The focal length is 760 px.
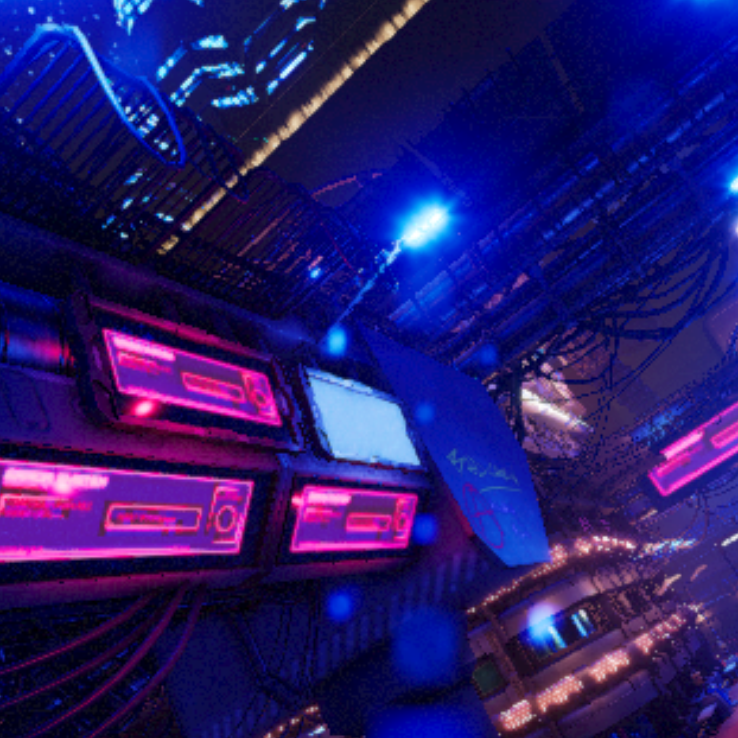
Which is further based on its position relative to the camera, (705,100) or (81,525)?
(705,100)

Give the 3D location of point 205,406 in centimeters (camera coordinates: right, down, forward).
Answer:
(-202, 53, 973)

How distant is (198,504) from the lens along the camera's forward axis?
964 centimetres

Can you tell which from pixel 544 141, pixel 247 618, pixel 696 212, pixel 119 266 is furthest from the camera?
pixel 544 141

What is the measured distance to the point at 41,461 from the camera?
7742mm

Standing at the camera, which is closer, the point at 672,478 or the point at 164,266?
the point at 164,266

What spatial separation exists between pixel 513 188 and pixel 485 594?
13622 mm

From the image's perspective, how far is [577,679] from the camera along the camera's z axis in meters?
27.5

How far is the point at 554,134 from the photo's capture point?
953 inches

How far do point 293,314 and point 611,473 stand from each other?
30.5 metres

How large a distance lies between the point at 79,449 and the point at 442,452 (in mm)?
9252

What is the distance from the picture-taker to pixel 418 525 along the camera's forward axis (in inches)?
589

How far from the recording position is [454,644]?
55.4ft

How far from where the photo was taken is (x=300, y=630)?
1609cm

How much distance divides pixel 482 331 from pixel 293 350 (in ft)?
39.5

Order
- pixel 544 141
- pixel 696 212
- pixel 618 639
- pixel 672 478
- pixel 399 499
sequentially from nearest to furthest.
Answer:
pixel 399 499, pixel 696 212, pixel 544 141, pixel 618 639, pixel 672 478

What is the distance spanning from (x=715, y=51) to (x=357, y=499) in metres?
18.2

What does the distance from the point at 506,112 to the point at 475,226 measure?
3990mm

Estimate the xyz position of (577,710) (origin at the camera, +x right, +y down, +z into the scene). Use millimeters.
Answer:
(8226, 13456, 27862)

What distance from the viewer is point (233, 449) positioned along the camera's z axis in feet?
33.5

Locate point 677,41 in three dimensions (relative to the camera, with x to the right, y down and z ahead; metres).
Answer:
(9.07, -9.39, 22.87)

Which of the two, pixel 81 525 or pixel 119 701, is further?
pixel 119 701

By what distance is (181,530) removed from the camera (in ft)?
31.0
